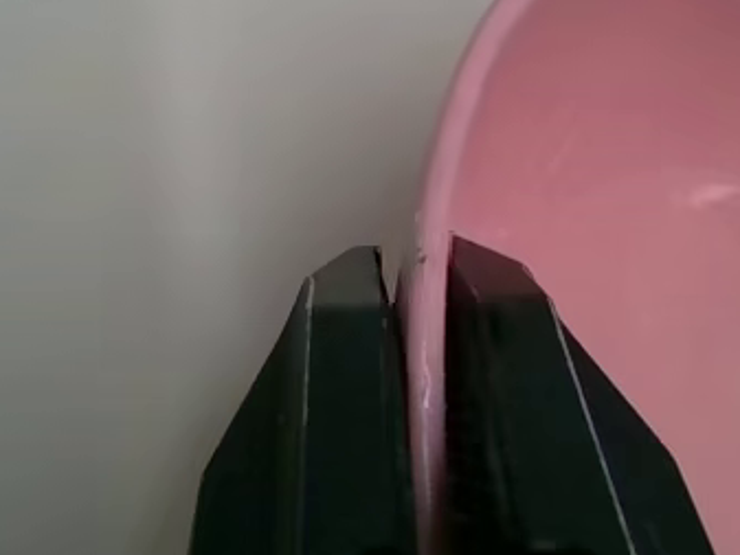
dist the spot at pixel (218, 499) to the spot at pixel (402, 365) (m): 0.019
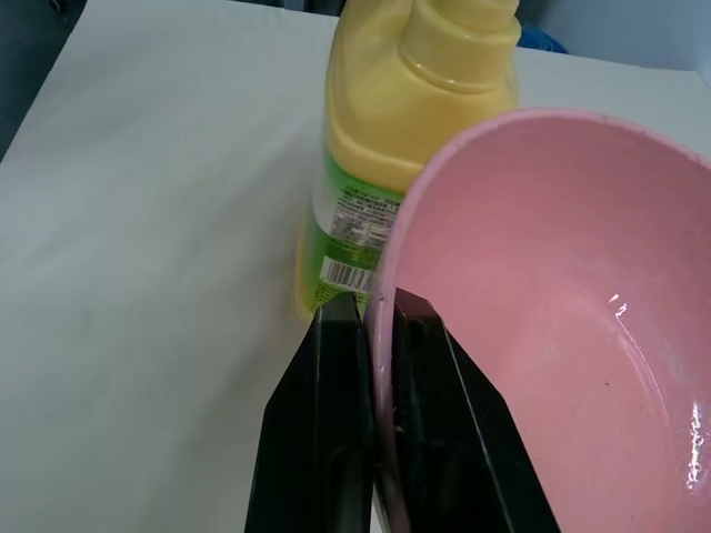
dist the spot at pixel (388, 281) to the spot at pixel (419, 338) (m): 0.012
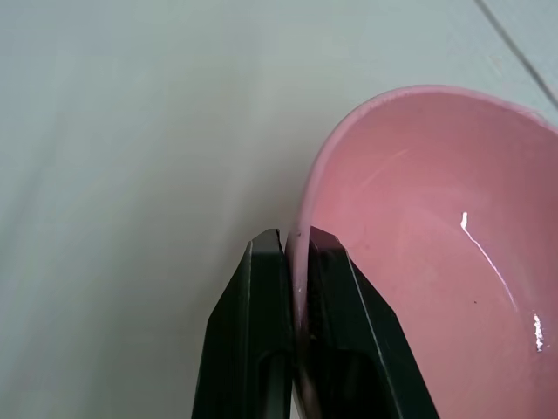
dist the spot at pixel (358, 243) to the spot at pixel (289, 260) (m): 0.059
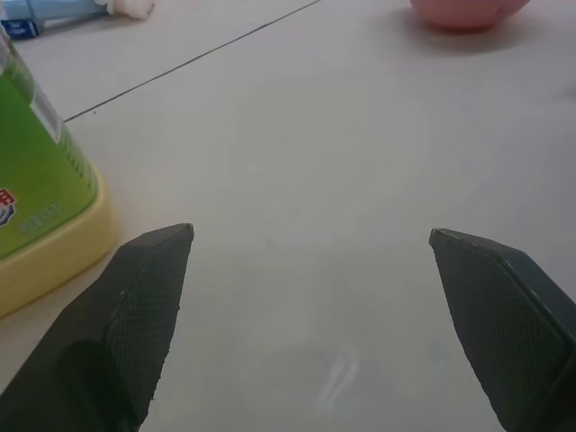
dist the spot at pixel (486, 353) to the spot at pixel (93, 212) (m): 0.173
